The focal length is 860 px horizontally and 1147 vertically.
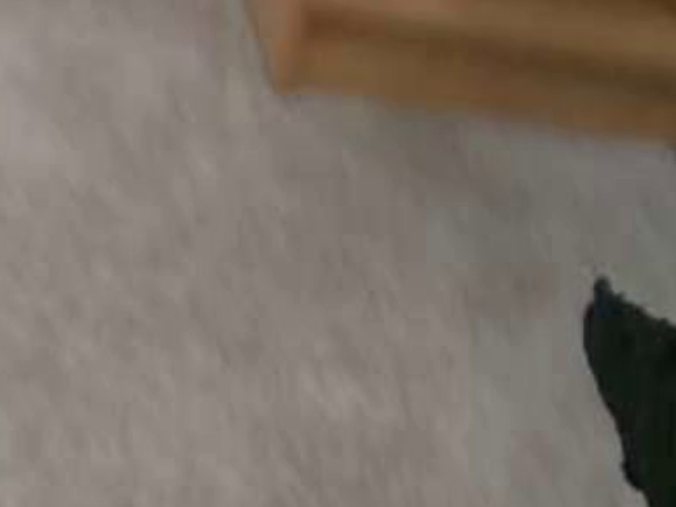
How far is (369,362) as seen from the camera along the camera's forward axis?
0.54m

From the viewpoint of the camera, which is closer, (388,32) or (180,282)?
(180,282)

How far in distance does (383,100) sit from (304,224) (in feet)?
0.55

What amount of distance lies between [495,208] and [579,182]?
3.80 inches

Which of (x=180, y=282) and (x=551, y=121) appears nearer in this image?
(x=180, y=282)

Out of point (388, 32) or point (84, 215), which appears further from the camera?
point (388, 32)

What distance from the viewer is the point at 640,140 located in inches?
32.53

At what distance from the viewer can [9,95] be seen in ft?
1.97

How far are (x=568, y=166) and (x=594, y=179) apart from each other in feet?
0.07

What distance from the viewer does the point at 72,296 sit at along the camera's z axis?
1.615ft

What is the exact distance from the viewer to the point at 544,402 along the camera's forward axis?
0.56 metres

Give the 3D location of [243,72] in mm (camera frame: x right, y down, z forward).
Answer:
(-82, -113, 719)

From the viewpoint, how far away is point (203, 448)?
1.483 feet

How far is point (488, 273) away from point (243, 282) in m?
0.18

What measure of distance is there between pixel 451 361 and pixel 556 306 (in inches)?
4.26

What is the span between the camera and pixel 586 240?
2.288ft

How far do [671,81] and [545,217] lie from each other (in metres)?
0.18

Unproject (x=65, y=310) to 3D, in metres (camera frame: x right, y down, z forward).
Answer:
(-0.161, 0.024, 0.482)

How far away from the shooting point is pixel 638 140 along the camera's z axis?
82.5 cm

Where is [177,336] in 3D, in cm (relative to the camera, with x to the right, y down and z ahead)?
(-9.7, 3.7, 49.9)

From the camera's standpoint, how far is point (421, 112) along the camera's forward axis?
0.75 meters
